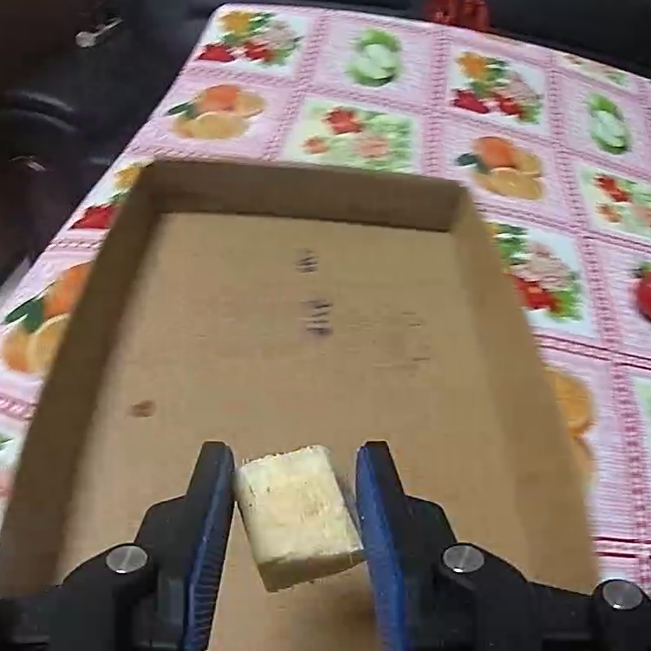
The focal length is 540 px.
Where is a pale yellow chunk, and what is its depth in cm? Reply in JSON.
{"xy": [302, 537], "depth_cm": 11.1}
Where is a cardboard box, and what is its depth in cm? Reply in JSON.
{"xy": [264, 309], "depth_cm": 27.8}
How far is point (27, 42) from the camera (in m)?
1.143
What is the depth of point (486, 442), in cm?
22.9
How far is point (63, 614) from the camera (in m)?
0.064
